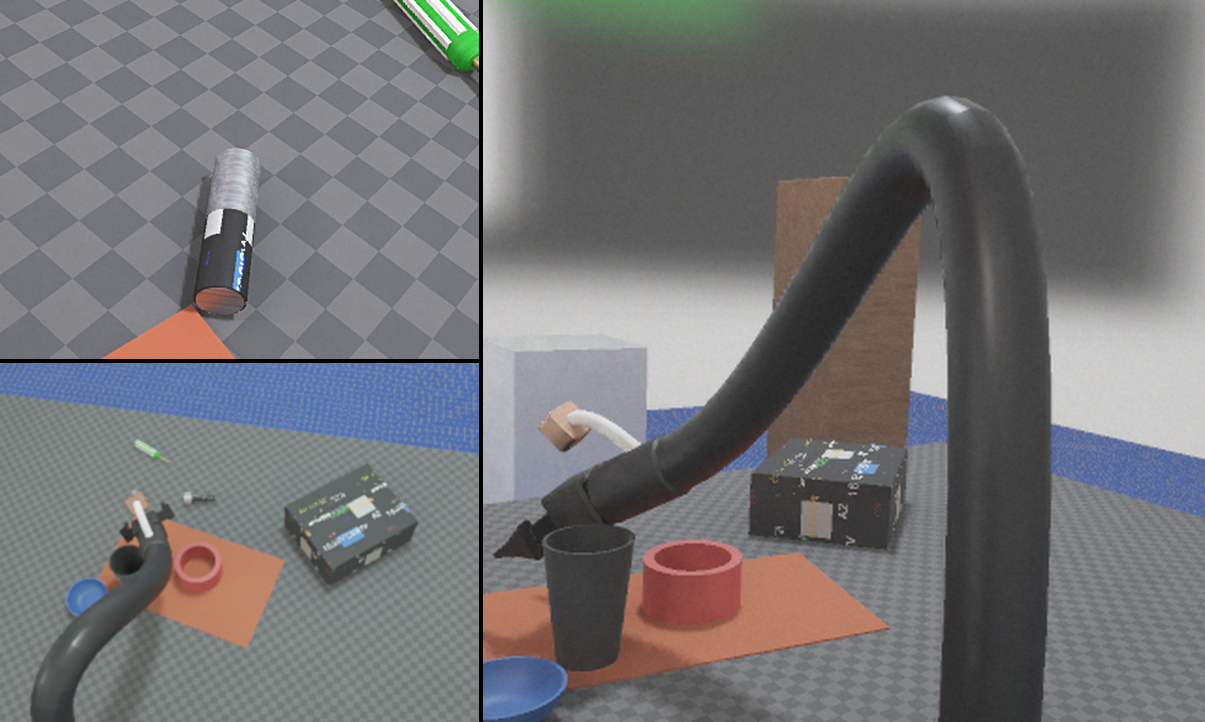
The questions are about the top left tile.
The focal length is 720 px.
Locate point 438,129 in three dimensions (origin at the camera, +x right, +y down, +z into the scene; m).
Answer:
(0.074, -0.018, 0.260)

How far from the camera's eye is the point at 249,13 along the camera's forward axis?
0.291 meters

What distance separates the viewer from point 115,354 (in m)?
0.186

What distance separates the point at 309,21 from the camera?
293 mm

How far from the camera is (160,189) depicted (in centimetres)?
22.5

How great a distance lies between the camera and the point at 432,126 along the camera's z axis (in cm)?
26.0

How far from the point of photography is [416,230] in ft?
0.744

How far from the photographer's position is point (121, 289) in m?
0.201

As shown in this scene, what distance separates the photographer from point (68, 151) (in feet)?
0.757

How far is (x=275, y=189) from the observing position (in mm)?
231
